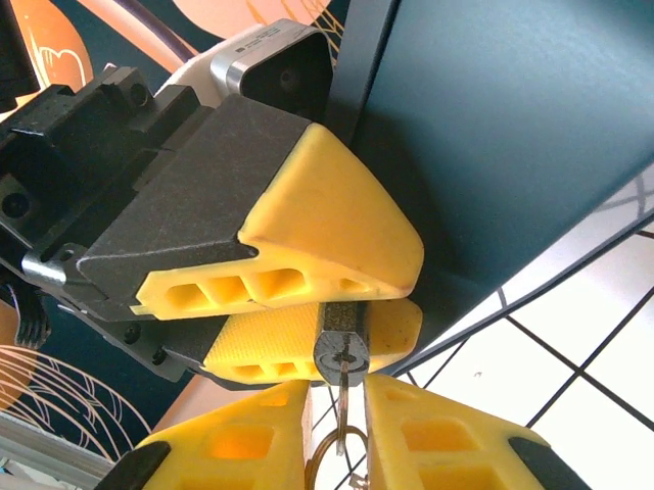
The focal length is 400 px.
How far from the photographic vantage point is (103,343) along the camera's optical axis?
23.65 inches

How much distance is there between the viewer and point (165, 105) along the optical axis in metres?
0.115

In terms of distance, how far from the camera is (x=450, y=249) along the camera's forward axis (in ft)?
0.307

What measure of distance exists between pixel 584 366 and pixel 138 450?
0.888 ft

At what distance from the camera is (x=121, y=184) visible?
0.339 ft

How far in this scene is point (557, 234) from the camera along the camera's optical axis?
0.234 feet

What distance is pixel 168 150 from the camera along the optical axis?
108 millimetres

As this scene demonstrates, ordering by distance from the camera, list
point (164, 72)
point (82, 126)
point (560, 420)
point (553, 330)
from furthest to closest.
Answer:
point (164, 72), point (553, 330), point (560, 420), point (82, 126)

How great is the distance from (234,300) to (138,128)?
0.058 metres

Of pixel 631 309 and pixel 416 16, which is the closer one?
pixel 416 16

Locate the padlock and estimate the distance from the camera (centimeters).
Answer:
(339, 345), 9.1 centimeters

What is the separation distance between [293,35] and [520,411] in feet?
0.867

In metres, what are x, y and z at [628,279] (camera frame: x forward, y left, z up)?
(0.260, -0.197, -0.020)

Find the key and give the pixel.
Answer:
[345, 408]

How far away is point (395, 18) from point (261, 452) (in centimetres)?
8.5

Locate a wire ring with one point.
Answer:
[329, 454]

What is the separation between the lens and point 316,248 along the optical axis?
0.251ft

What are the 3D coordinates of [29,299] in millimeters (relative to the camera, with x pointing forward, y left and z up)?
(129, 96, -16)

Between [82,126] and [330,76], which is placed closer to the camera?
[82,126]

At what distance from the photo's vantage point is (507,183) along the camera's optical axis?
0.074 metres
